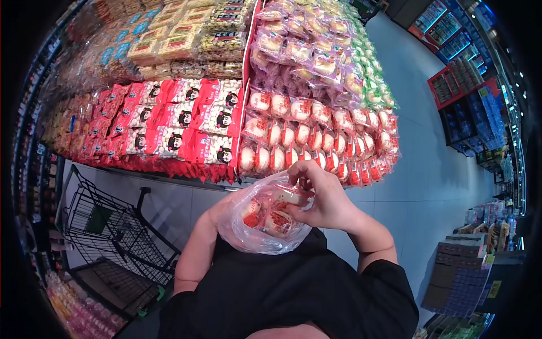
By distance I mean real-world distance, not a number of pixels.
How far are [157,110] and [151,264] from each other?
108.3cm

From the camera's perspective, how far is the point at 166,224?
1284 millimetres

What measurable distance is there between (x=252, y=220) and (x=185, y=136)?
0.244 metres

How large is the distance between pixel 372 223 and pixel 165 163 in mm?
539

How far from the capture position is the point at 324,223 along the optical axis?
258 mm

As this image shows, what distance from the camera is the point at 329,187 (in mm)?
240

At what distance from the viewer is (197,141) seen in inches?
15.25

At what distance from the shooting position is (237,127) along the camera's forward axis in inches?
15.28

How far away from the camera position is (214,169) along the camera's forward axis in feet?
1.427

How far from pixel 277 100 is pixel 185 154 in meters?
0.281

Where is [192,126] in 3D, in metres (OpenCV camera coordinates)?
(-0.194, -0.096, 0.361)

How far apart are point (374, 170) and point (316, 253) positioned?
0.346 metres

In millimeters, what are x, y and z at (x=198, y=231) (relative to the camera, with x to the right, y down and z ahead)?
(-173, 142, 345)

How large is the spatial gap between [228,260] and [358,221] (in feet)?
0.816

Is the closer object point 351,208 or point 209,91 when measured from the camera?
point 351,208

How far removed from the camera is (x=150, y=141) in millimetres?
339

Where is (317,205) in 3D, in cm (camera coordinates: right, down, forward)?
(6.3, 5.6, 25.5)

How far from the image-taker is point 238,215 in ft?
0.856

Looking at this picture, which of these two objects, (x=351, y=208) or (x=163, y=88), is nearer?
(x=351, y=208)

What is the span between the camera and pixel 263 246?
24.3 centimetres
